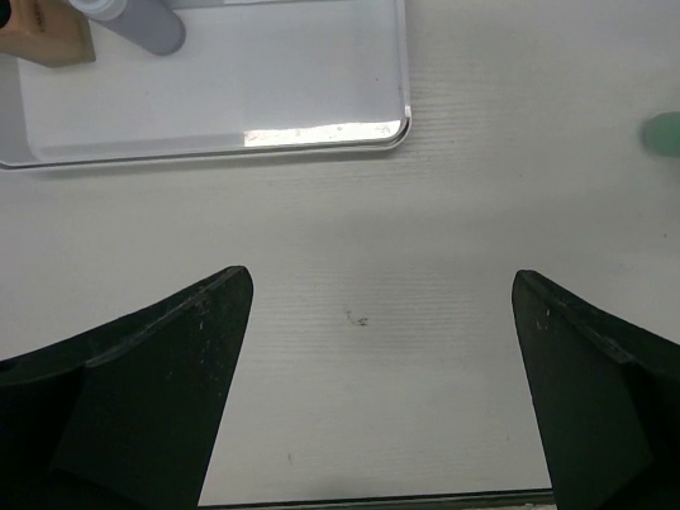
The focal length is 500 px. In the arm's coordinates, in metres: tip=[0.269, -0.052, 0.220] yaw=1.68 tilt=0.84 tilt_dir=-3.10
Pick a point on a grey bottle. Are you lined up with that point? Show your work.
Grey bottle: at (120, 5)
Spot straight below the gripper: (373, 230)
Gap right in the image ≈ -0.134 m
Gap up in the image ≈ 0.125 m
Image right, in the arm's axes = (cos(yaw), sin(yaw)) = (cos(1.68), sin(1.68)) = (-0.109, 0.994)
Image up, in the arm's axes = (-sin(yaw), cos(yaw)) = (-0.994, -0.109)
Move = gap right × image right + gap up × image up = -0.134 × (-0.109, 0.994) + 0.125 × (-0.994, -0.109) = (-0.110, -0.147) m
New position = tip + move = (0.269, -0.052) + (-0.110, -0.147) = (0.159, -0.199) m
Distance to move = √((-0.110)² + (-0.147)²) = 0.184 m
Lined up (within 0.02 m)? 0.184 ≥ 0.02, so no
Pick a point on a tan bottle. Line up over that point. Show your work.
Tan bottle: at (44, 24)
Spot straight below the gripper: (373, 230)
Gap right in the image ≈ -0.191 m
Gap up in the image ≈ 0.124 m
Image right, in the arm's axes = (cos(yaw), sin(yaw)) = (cos(1.68), sin(1.68)) = (-0.109, 0.994)
Image up, in the arm's axes = (-sin(yaw), cos(yaw)) = (-0.994, -0.109)
Move = gap right × image right + gap up × image up = -0.191 × (-0.109, 0.994) + 0.124 × (-0.994, -0.109) = (-0.102, -0.203) m
New position = tip + move = (0.269, -0.052) + (-0.102, -0.203) = (0.167, -0.255) m
Distance to move = √((-0.102)² + (-0.203)²) = 0.227 m
Lined up before the move (within 0.02 m)? 0.227 ≥ 0.02, so no
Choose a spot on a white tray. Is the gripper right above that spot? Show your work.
White tray: at (315, 137)
Spot straight below the gripper: (373, 230)
Gap right in the image ≈ -0.040 m
Gap up in the image ≈ 0.065 m
Image right, in the arm's axes = (cos(yaw), sin(yaw)) = (cos(1.68), sin(1.68)) = (-0.109, 0.994)
Image up, in the arm's axes = (-sin(yaw), cos(yaw)) = (-0.994, -0.109)
Move = gap right × image right + gap up × image up = -0.040 × (-0.109, 0.994) + 0.065 × (-0.994, -0.109) = (-0.060, -0.047) m
New position = tip + move = (0.269, -0.052) + (-0.060, -0.047) = (0.209, -0.099) m
Distance to move = √((-0.060)² + (-0.047)²) = 0.076 m
Lined up (within 0.02 m)? 0.076 ≥ 0.02, so no
